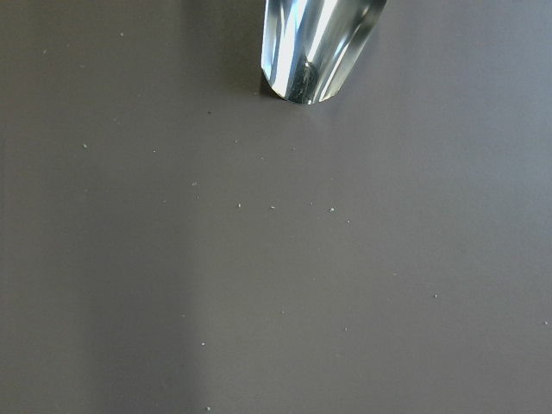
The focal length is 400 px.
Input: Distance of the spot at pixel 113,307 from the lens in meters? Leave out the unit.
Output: 0.337
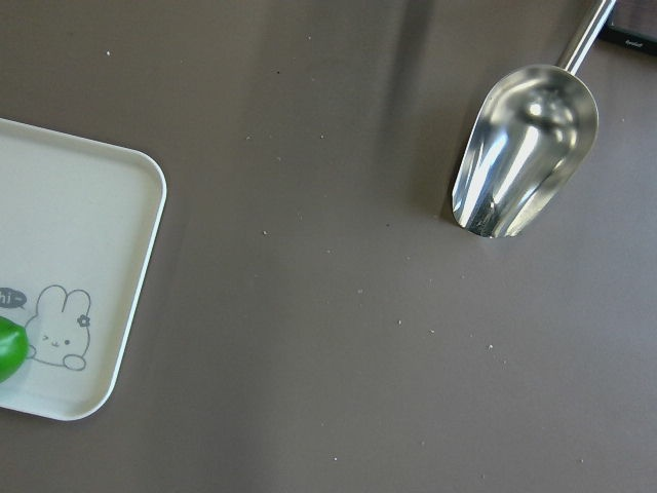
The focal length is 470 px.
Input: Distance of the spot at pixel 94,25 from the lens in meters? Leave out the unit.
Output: 0.421
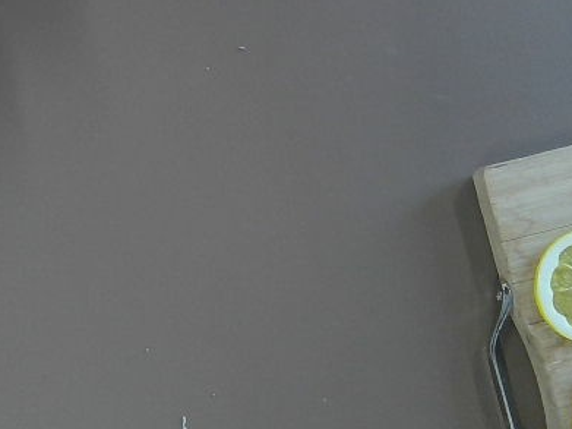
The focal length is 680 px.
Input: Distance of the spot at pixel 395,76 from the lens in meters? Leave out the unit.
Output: 0.381
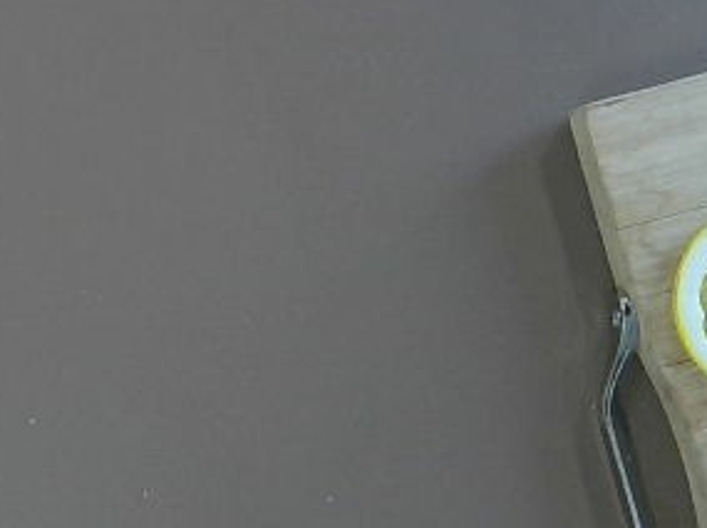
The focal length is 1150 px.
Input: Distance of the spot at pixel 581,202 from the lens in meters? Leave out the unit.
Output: 0.387
